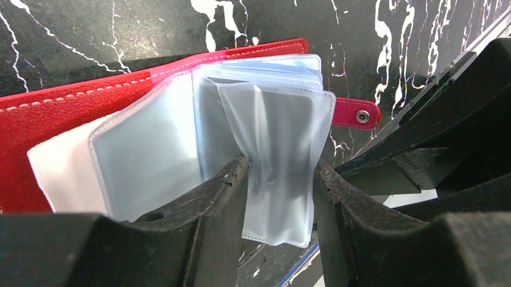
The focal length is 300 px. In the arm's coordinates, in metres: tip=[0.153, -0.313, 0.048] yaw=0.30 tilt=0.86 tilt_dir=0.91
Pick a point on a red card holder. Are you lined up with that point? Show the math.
Red card holder: pixel (41, 113)
Going straight down, the gripper lands at: (278, 161)
Error right in the picture ≈ -0.083 m
Error up in the picture ≈ 0.042 m
Picture right, in the arm's axes = (cos(yaw), sin(yaw)) = (cos(0.30), sin(0.30)) = (0.955, 0.296)
Picture up, in the arm's axes = (-sin(yaw), cos(yaw)) = (-0.296, 0.955)
Move = error right × picture right + error up × picture up = -0.083 × (0.955, 0.296) + 0.042 × (-0.296, 0.955) = (-0.092, 0.016) m
New position = tip + move = (0.153, -0.313) + (-0.092, 0.016) = (0.061, -0.297) m
Length of the move = √((-0.092)² + 0.016²) = 0.093 m
Lined up (within 0.02 m)? 0.093 ≥ 0.02, so no
